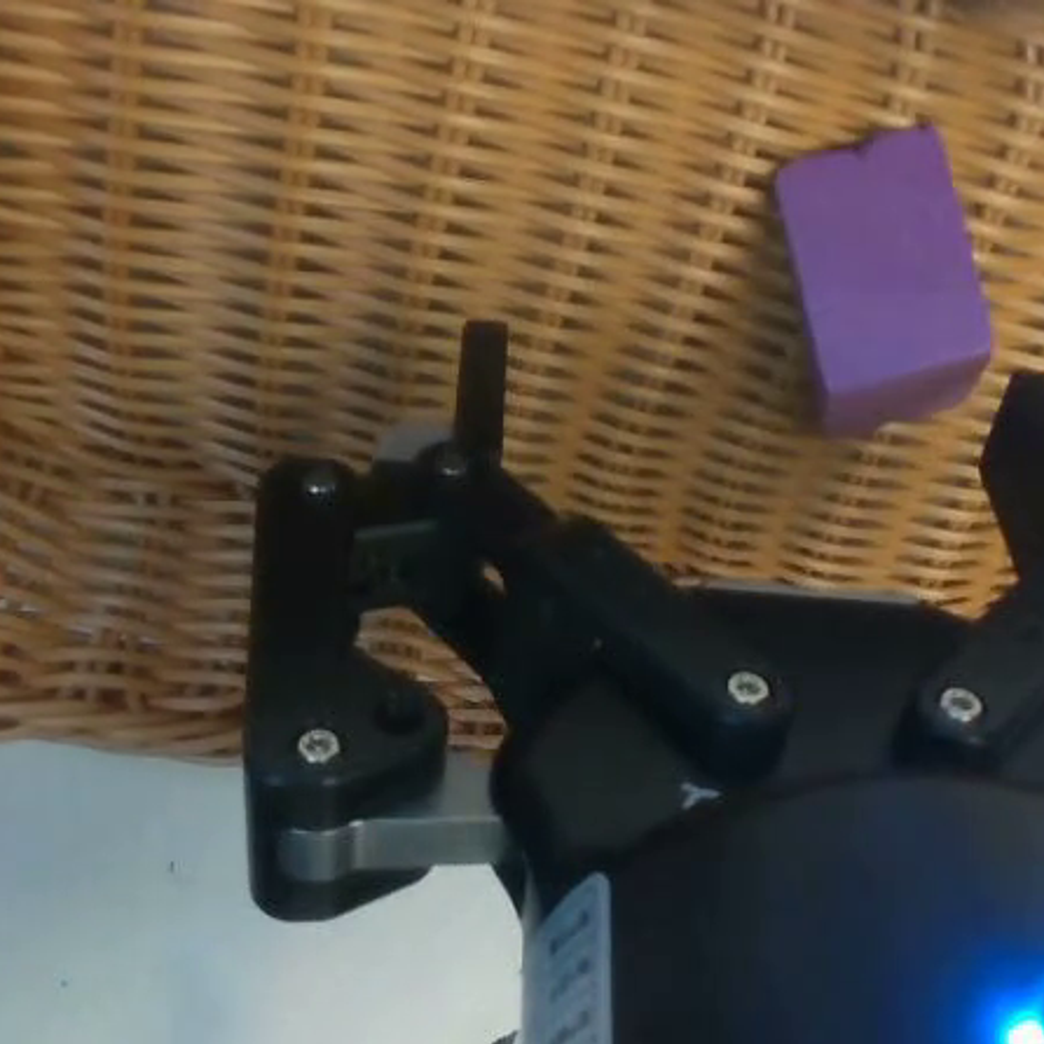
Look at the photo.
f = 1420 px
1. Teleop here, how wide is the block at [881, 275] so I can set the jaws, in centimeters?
3.0 cm
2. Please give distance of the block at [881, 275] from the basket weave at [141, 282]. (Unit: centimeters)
13.3 cm
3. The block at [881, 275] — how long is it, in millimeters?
53 mm
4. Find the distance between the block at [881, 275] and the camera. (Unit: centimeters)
24.9 cm
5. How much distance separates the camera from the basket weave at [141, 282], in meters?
0.263 m
